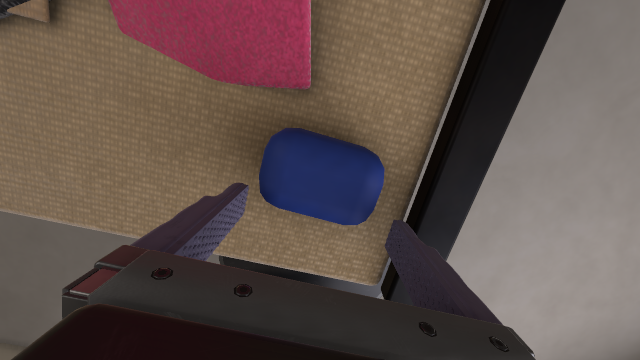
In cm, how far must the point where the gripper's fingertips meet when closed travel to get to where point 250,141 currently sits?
8.4

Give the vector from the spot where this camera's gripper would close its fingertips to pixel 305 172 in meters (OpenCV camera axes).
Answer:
(-0.009, -0.033, -0.026)

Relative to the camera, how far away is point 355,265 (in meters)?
0.237

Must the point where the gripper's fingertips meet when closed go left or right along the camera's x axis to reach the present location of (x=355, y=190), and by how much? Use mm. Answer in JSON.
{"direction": "right", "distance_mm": 24}

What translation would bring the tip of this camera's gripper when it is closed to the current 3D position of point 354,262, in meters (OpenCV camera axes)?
(0.034, 0.052, 0.052)

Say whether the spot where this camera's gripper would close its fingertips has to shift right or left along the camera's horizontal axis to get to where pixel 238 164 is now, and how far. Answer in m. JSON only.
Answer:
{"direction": "left", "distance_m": 0.069}

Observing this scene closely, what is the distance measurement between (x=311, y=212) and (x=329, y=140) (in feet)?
0.169

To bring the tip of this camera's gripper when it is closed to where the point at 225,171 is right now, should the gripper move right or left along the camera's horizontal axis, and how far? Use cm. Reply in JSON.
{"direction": "left", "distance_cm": 8.0}

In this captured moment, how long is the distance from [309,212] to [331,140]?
5.3 centimetres

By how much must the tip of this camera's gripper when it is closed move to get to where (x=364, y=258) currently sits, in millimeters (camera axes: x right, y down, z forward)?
(44, 48, 51)

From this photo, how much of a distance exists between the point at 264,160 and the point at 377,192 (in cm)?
8.1

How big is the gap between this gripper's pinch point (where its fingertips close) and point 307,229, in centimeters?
4.7

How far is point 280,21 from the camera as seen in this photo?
0.158 metres

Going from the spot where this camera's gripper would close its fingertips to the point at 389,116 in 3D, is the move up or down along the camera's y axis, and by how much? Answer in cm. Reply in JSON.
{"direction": "up", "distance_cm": 7.9}

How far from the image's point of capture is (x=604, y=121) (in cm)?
92.3

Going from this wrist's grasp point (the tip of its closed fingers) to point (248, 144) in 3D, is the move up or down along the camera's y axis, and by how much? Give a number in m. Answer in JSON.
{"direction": "up", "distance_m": 0.057}

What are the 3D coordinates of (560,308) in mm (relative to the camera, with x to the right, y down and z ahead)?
(1170, 625, 1181)

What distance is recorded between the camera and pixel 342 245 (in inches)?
9.07

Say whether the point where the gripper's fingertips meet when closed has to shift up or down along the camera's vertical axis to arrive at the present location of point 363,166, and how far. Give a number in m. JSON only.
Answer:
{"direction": "up", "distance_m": 0.037}

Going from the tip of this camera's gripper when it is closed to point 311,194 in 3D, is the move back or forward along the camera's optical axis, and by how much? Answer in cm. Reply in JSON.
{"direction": "back", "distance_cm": 2.2}
